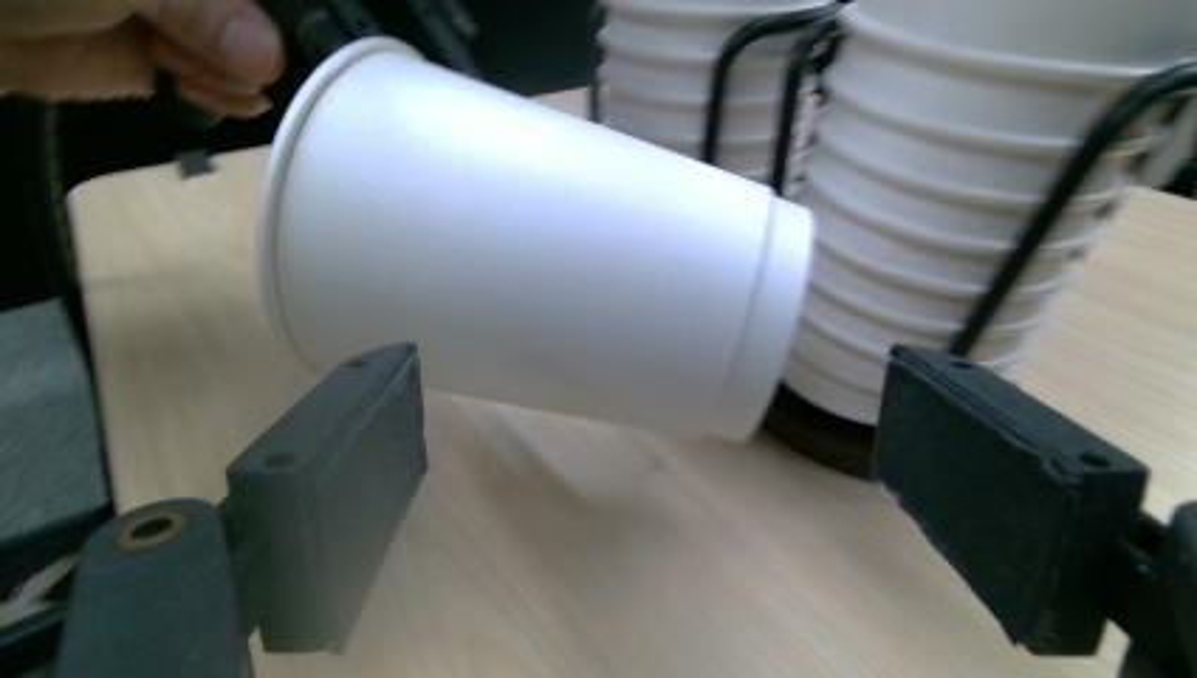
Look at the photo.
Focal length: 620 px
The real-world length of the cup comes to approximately 12.0 centimetres.
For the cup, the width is 7.2 centimetres.
